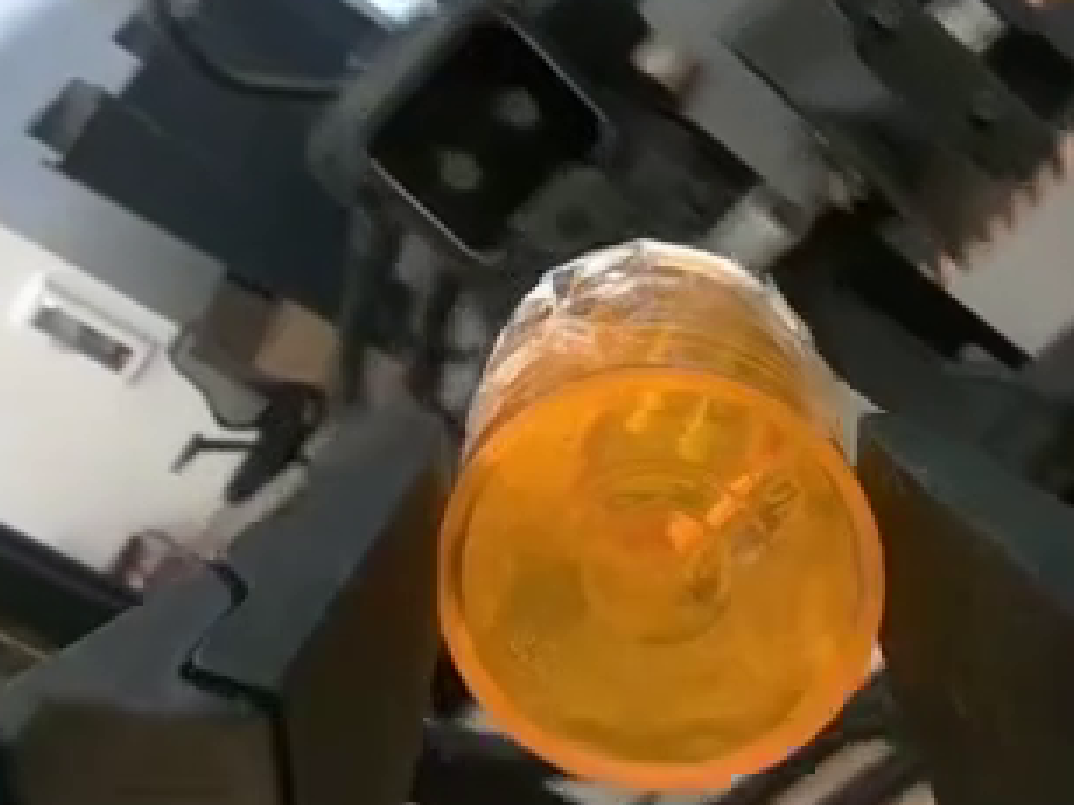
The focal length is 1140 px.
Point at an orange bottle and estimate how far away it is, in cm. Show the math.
Location: (666, 544)
Endpoints: (442, 514), (872, 514)
Size in pixels = 872 − 442 = 430 px
Real size ≈ 3.5 cm
Distance from the camera = focal length × real size / size in pixels = 1140 × 3.5 / 430 = 9.3 cm
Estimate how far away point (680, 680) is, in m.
0.093
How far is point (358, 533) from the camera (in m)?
0.078
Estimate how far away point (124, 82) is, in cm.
462.6
